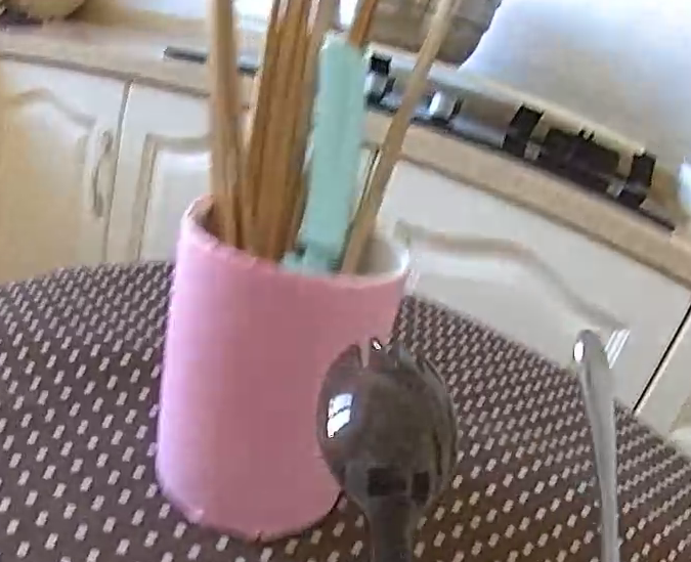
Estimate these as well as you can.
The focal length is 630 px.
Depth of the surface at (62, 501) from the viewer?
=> Approximately 21.7 centimetres.
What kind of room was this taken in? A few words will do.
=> A kitchen with cream cabinets
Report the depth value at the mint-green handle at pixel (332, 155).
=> Approximately 24.6 centimetres.
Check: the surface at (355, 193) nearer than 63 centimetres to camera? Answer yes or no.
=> Yes.
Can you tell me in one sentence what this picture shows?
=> A pink cup holding wooden sticks and a mint-green handled item stands on a table with a dark, white-dashed cloth, with a shiny spork-like utensil in front and kitchen cabinets and a stovetop behind.
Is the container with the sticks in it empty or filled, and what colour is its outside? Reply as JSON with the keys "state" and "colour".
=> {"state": "filled", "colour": "pink"}
